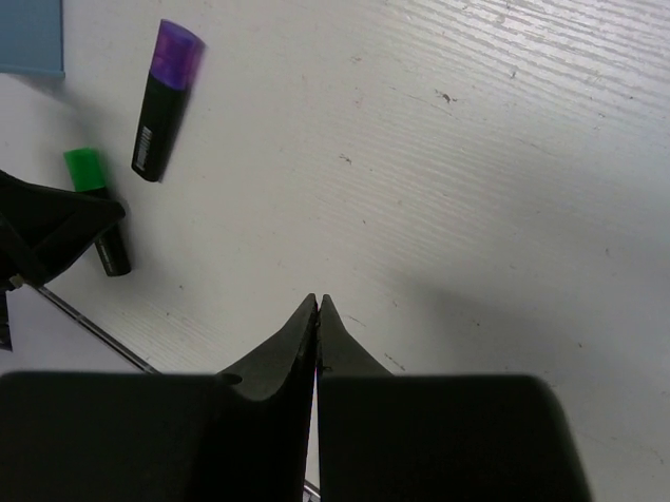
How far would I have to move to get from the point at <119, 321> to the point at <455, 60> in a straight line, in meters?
0.353 meters
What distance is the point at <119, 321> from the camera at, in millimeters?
380 millimeters
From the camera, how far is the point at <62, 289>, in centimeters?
41.1 centimeters
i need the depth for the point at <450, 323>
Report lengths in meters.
0.232 meters
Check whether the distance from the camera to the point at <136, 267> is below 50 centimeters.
yes
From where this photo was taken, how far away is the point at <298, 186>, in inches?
9.9 inches
